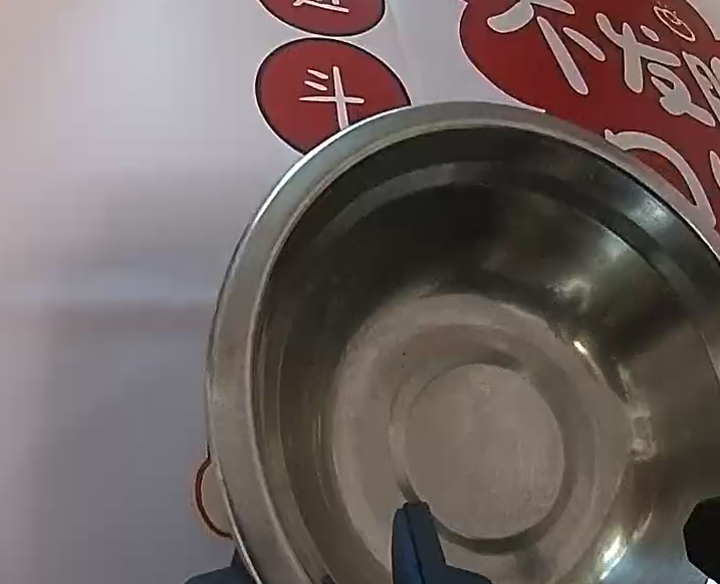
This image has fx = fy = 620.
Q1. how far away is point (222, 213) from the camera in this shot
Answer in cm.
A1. approximately 17.7 cm

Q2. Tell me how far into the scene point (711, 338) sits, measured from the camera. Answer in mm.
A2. approximately 158 mm

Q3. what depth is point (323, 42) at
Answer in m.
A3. approximately 0.226 m

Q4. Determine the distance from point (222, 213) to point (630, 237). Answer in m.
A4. approximately 0.119 m

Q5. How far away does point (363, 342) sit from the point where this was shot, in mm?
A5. approximately 160 mm

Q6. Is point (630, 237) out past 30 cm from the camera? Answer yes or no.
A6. no

